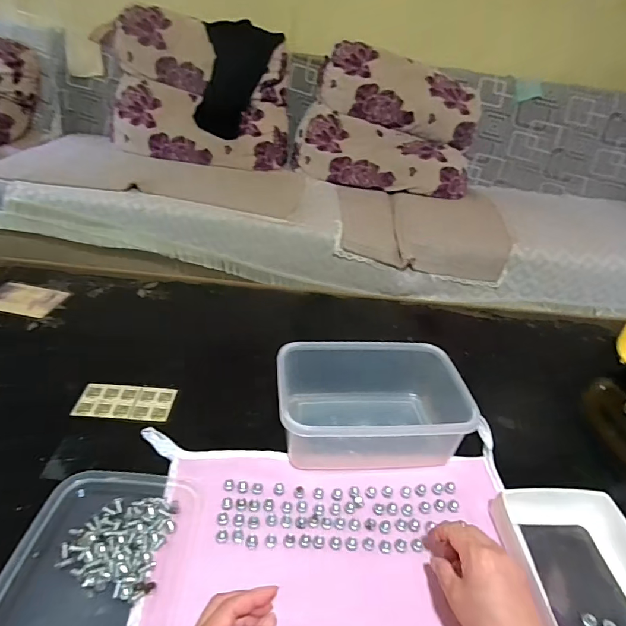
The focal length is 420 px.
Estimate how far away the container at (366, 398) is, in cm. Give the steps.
Edge pixels: (278, 410), (480, 411)
Actual size ≈ 27.3 cm
Size in pixels = sqrt((480 - 278)^2 + (411 - 410)^2) = 202 px
Depth = focal length * actual size / size in pixels = 420 * 27.3 / 202 = 56.8 cm
